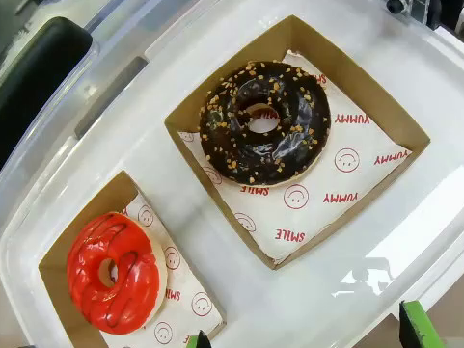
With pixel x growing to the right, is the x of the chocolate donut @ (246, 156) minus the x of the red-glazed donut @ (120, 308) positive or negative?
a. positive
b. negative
a
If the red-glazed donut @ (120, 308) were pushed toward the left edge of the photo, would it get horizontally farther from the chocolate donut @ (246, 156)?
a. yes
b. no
a
